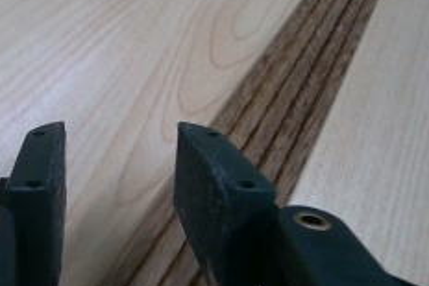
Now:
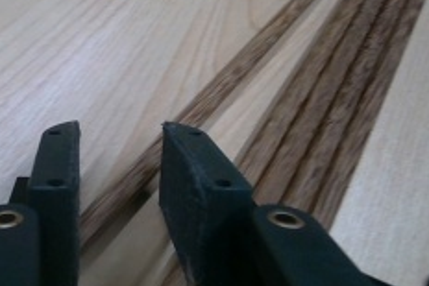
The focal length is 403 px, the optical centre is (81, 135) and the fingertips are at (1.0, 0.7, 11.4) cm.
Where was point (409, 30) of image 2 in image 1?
[343, 72]
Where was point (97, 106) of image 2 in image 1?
[74, 129]
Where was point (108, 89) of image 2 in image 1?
[84, 114]
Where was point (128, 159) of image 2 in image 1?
[101, 176]
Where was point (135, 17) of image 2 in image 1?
[111, 51]
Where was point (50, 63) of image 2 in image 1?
[34, 90]
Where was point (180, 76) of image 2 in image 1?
[148, 105]
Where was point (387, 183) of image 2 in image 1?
[321, 202]
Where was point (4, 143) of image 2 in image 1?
out of view
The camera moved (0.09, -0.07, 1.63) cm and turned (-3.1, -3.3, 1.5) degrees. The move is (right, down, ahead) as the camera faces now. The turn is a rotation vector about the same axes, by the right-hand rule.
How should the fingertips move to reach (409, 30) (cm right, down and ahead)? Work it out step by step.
Match in image 1: (343, 72)
Lens distortion: small
Without the rotation = (343, 72) rotated by (3.1, 3.3, -1.5) degrees = (378, 39)
Shift in x = 378 - 409 = -31 px
Pixels from centre = 378 - 81 = 297 px
Depth = (focal length * move right - pixels from centre * move ahead) / shift = (403 * 0.09 - 297 * 1.63) / (-31) = (36.27 - 484.11) / (-31) = -447.84 / (-31) = 14.4 cm
Right of the camera = (x - centre x) * depth / focal length = (409 - 81) * 14.4 / 403 = 11.7 cm
Down from the camera = (y - centre y) * depth / focal length = (30 - 135) * 14.4 / 403 = -3.8 cm
Offset = (right, down, depth) - fingertips = (11.7, -3.8, 14.4) - (1.0, 0.7, 11.4) = (10.7, -4.5, 3.0) cm
Would the fingertips close on that exact spot? no
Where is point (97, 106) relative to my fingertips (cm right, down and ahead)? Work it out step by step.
Match in image 1: (74, 129)
Lens distortion: small
Without the rotation = (74, 129) rotated by (3.1, 3.3, -1.5) degrees = (97, 107)
Shift in y = 107 - 106 = 1 px, too small to triangulate
Depth by eye ≈ 12.6 cm
Right of the camera = (x - centre x) * depth / focal length = (97 - 81) * 12.6 / 403 = 0.5 cm
Down from the camera = (y - centre y) * depth / focal length = (106 - 135) * 12.6 / 403 = -0.9 cm
Offset = (right, down, depth) - fingertips = (0.5, -0.9, 12.6) - (1.0, 0.7, 11.4) = (-0.5, -1.6, 1.2) cm
Would the fingertips close on that exact spot? no
